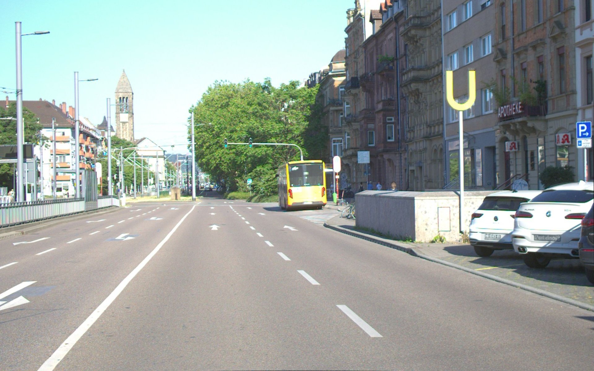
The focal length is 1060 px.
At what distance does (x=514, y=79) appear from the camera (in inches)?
2322

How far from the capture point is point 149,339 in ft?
34.5

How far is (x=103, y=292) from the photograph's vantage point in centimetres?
1545

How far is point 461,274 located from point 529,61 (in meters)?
38.8

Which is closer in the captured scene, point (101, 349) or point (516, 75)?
point (101, 349)

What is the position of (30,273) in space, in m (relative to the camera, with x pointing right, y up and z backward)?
(-5.02, -1.73, -20.12)

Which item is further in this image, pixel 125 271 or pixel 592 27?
pixel 592 27

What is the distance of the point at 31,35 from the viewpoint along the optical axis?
46.4 metres

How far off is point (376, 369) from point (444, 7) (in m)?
70.6

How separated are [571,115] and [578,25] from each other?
4.09m

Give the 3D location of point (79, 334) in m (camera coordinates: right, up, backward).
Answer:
(-2.24, -1.57, -10.97)

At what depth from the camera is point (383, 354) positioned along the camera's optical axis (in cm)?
970

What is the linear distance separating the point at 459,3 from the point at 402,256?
50.3 meters

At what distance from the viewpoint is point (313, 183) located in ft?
226

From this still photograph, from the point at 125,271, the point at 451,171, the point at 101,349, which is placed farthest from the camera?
the point at 451,171

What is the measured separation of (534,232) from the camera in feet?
61.9

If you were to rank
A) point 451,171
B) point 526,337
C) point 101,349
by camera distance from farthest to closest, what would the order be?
point 451,171 > point 526,337 > point 101,349

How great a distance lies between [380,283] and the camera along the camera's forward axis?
55.9ft

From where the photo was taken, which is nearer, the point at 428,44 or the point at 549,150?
the point at 549,150

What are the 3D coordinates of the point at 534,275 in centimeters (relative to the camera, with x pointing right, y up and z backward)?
(410, -161, -1819)

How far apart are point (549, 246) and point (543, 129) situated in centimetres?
3558

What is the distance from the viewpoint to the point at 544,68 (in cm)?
5331

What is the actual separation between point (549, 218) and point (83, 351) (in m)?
11.1
